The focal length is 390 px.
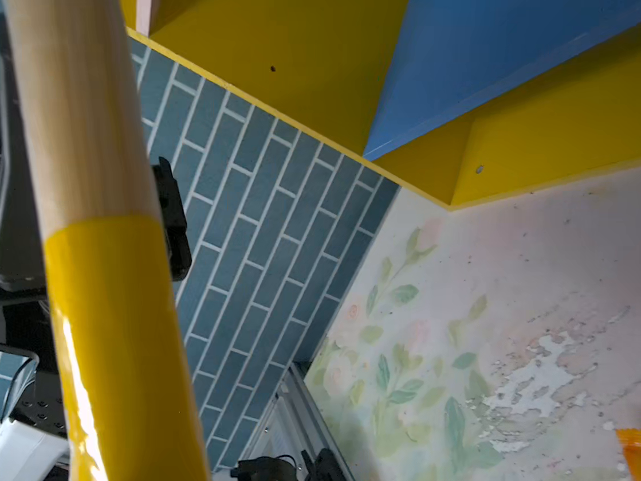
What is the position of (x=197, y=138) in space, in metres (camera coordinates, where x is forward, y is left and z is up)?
(0.587, 0.189, 0.142)

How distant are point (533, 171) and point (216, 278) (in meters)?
0.446

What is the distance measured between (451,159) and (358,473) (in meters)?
0.382

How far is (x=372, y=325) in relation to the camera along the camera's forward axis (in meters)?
0.576

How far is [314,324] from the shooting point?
73.2 centimetres

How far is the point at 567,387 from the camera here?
0.343 metres

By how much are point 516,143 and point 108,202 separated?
1.586ft

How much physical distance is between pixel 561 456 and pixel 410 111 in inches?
11.90

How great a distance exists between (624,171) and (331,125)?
253 millimetres

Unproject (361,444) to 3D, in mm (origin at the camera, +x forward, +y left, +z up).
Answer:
(497, -50, -248)

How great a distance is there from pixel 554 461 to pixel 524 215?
22.0 cm

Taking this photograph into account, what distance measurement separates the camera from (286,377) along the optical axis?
2.369ft

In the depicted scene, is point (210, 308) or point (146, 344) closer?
point (146, 344)

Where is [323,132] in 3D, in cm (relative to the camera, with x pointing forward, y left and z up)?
(45.4, 0.2, 10.7)

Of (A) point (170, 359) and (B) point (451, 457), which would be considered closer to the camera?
(A) point (170, 359)

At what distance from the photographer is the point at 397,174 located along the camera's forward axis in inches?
19.49

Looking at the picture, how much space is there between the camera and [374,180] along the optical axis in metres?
0.709

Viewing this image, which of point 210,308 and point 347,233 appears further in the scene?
point 347,233

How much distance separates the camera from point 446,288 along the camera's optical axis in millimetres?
493

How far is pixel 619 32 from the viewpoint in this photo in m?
0.276

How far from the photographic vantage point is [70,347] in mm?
67

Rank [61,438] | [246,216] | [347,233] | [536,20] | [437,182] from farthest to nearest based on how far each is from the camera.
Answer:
[347,233] → [246,216] → [437,182] → [536,20] → [61,438]

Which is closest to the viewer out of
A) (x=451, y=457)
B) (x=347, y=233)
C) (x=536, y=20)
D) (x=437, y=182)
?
(x=536, y=20)
